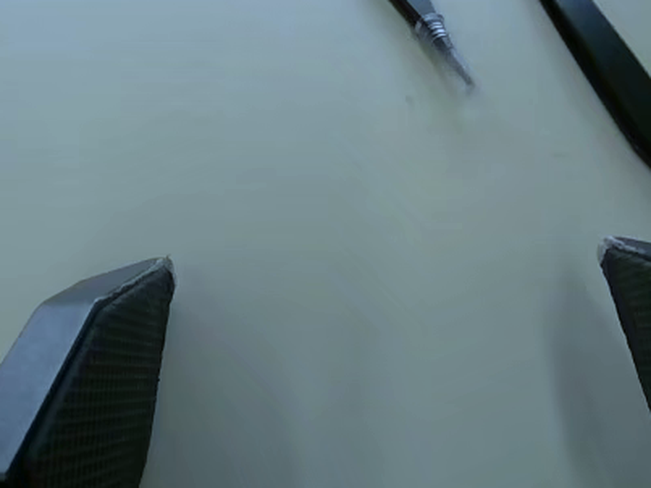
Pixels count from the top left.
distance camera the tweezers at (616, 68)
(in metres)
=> 0.146m
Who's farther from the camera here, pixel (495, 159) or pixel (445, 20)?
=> Pixel (445, 20)
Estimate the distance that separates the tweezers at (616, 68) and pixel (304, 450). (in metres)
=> 0.113m
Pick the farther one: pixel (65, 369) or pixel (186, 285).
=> Pixel (186, 285)
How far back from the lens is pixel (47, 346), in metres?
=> 0.067m
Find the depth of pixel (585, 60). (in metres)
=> 0.150m
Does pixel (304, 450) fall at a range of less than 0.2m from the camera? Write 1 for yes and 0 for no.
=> 1
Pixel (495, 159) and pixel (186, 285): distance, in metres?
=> 0.068m
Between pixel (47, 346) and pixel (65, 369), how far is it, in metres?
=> 0.004m
